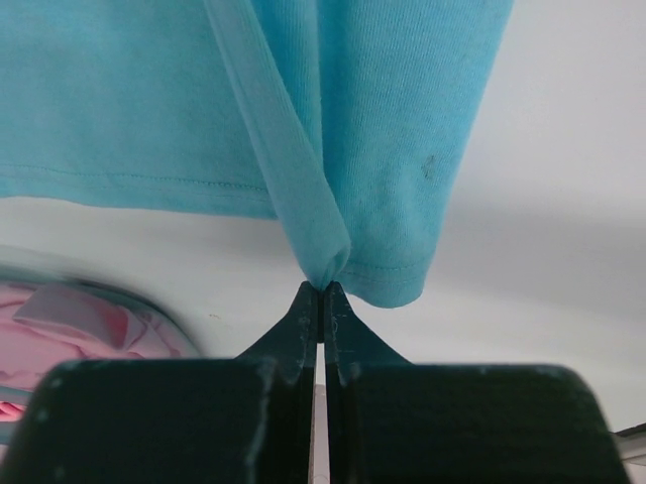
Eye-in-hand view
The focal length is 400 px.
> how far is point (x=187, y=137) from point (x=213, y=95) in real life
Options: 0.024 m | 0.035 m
0.024 m
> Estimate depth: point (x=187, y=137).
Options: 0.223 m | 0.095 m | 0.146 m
0.146 m
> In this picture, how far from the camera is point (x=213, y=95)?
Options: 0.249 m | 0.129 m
0.129 m
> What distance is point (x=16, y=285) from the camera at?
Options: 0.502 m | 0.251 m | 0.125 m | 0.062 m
0.251 m
